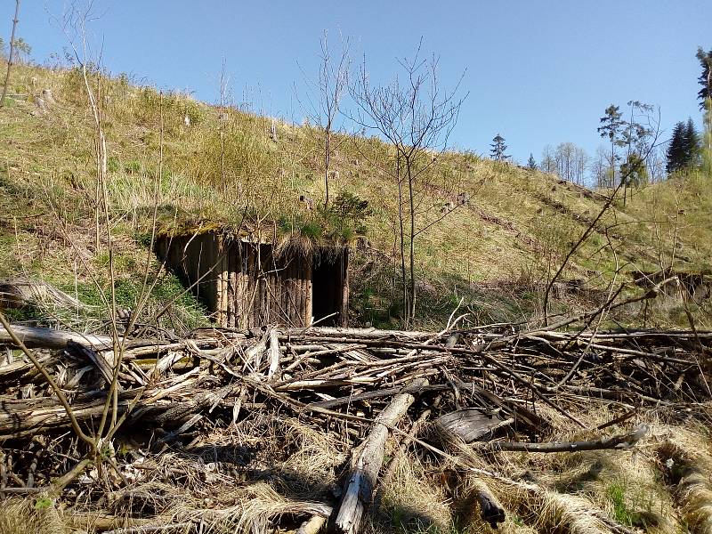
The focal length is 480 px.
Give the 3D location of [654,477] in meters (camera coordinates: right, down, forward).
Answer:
(2.02, 1.42, 3.27)

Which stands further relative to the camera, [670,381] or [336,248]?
[336,248]

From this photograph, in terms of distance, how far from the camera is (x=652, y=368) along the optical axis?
4750mm

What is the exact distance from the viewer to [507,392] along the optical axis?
4180 millimetres

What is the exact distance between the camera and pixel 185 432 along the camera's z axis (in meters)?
3.16

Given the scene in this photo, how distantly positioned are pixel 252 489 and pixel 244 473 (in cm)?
28

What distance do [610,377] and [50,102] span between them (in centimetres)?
1412

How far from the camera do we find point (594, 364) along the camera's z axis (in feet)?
15.8

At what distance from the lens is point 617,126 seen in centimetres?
3506

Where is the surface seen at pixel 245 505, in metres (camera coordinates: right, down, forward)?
(-0.58, 1.25, 2.52)

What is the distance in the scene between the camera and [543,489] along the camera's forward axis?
2.85m

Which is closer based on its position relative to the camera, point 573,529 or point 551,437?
point 573,529

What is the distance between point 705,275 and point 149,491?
487 inches

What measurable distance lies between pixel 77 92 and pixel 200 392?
1378 centimetres

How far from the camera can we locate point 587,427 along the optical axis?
3.75m

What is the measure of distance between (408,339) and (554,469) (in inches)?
66.2

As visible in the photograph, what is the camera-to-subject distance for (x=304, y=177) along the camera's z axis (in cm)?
1486

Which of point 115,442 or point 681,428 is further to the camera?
point 681,428

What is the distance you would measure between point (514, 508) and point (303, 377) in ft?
5.61

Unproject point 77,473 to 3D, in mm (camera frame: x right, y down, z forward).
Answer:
(-1435, 1068, 2496)

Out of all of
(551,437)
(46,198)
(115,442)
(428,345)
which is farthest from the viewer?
(46,198)

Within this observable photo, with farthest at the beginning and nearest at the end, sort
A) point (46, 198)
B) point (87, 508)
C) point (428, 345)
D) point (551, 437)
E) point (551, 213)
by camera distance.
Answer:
point (551, 213) > point (46, 198) > point (428, 345) > point (551, 437) > point (87, 508)

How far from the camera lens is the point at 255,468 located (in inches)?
120
